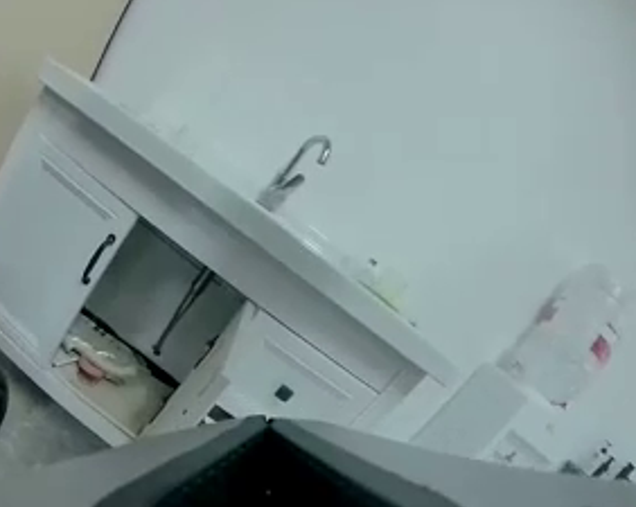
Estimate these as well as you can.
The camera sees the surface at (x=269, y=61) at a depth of ninety-eight centimetres.
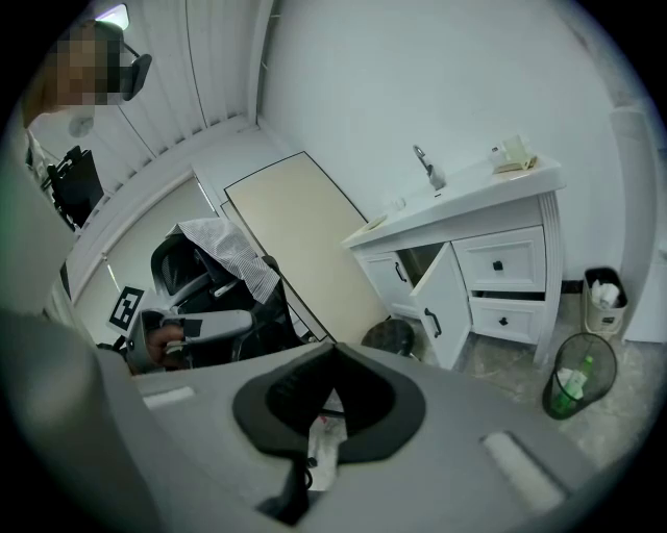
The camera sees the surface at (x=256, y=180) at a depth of one hundred twenty-seven centimetres.
